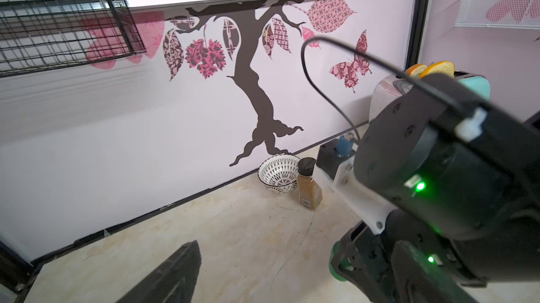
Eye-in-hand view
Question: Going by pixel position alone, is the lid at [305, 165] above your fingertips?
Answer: yes

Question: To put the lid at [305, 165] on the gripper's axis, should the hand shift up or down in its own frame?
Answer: down

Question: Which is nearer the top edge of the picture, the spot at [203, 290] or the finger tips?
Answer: the finger tips

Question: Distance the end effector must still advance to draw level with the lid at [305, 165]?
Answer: around 0.294 m

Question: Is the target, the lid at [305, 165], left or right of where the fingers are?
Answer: right

